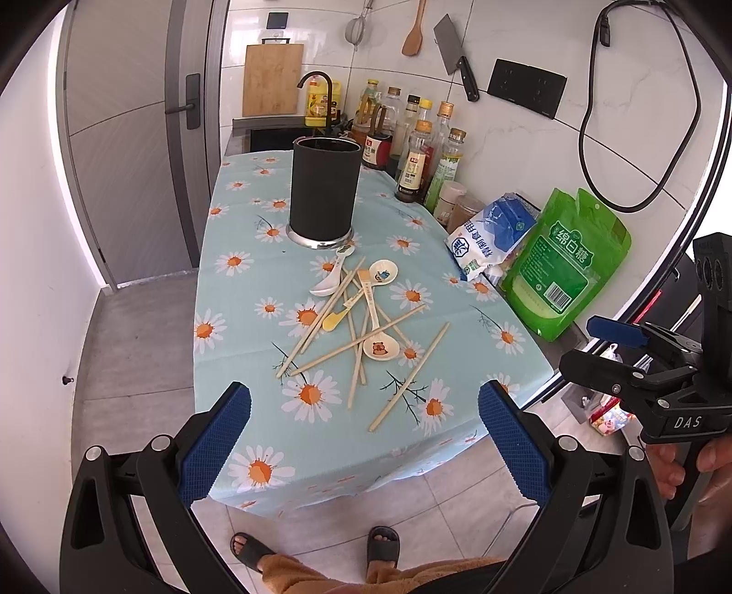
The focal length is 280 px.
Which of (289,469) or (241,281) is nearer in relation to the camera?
(289,469)

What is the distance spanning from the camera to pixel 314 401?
0.908ft

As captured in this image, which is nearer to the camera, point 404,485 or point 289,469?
point 289,469

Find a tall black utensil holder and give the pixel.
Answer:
(324, 188)

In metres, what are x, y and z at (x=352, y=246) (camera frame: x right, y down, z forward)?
(-0.024, -0.094, 0.448)

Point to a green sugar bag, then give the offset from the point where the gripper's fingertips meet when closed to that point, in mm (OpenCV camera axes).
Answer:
(567, 261), offset (300, -101, 212)

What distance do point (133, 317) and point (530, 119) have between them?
191.7 centimetres

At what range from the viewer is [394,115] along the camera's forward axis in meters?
0.648

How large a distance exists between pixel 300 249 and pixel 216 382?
253mm

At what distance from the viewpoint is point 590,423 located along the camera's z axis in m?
1.200

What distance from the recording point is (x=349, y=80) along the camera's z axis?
3.346 feet

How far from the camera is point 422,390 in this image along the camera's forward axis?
1.005 ft

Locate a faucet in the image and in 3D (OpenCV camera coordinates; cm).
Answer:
(329, 98), at (-16.1, -87.9, 95.3)

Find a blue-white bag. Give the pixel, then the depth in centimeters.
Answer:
(492, 236), 45.6 centimeters

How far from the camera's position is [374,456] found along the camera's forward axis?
9.72 inches

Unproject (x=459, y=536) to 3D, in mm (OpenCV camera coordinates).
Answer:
(375, 947, 822)

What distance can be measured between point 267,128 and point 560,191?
118.1cm

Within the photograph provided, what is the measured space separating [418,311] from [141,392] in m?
1.353

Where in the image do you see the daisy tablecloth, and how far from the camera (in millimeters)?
[256,283], 375 millimeters

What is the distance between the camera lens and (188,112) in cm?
86.1

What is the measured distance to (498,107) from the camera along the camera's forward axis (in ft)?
1.357

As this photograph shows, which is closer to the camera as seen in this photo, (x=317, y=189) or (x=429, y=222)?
(x=317, y=189)
